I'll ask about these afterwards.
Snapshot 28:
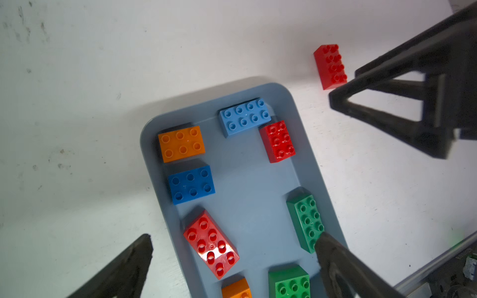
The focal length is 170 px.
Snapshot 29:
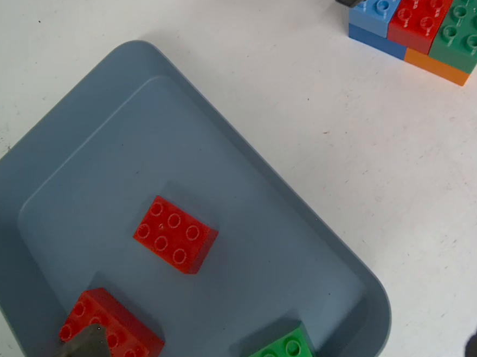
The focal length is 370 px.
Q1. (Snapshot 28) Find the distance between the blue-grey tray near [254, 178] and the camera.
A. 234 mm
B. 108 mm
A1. A. 234 mm

